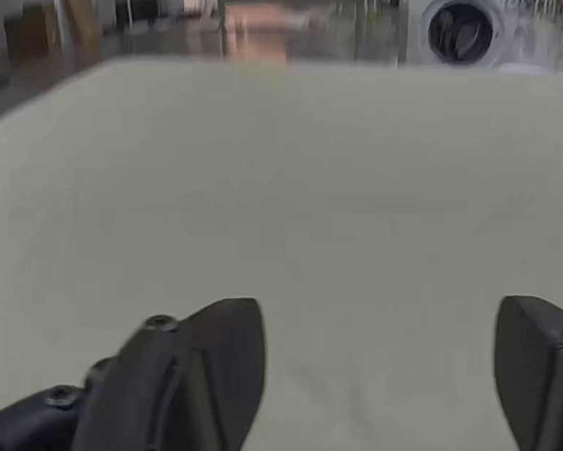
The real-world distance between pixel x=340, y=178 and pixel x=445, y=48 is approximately 167 cm.
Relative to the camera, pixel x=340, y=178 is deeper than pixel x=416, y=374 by 29 cm.
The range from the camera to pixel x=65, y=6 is 451 cm.
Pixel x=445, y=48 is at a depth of 183 cm.
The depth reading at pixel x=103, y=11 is 512 cm.
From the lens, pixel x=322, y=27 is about 181 cm away.
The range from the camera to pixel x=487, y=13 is 167 cm.
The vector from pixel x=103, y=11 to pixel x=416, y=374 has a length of 637 cm.
